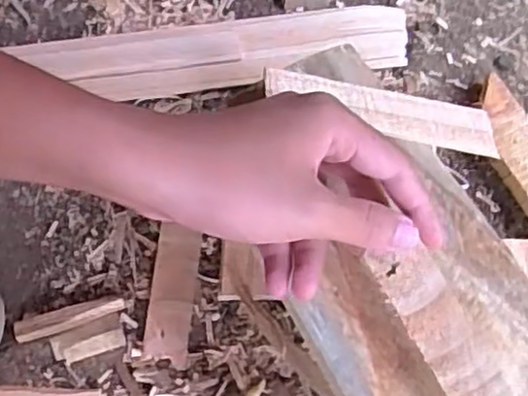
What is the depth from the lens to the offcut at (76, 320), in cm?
45.3
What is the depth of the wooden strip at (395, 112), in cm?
38.3
